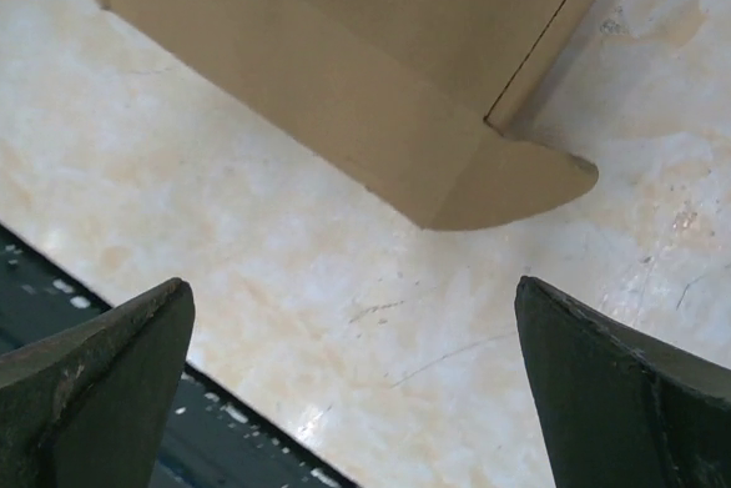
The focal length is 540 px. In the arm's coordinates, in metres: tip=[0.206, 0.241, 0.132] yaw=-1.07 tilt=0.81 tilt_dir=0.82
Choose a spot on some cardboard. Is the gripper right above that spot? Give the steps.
Cardboard: pixel (381, 23)
Where the gripper would land: (435, 231)
Offset right in the picture ~ -0.008 m
Offset up in the picture ~ 0.083 m
Picture right, in the arm's axes = (cos(yaw), sin(yaw)) = (cos(-1.07), sin(-1.07)) = (0.480, -0.877)
Picture up, in the arm's axes = (-sin(yaw), cos(yaw)) = (0.877, 0.480)
Move = offset right * picture right + offset up * picture up = -0.008 * (0.480, -0.877) + 0.083 * (0.877, 0.480) = (0.069, 0.047) m
Target = tip + move = (0.206, 0.241) + (0.069, 0.047) = (0.275, 0.288) m
Length of the move = sqrt(0.069**2 + 0.047**2) = 0.083 m
Lined up (within 0.02 m)? 0.083 >= 0.02, so no
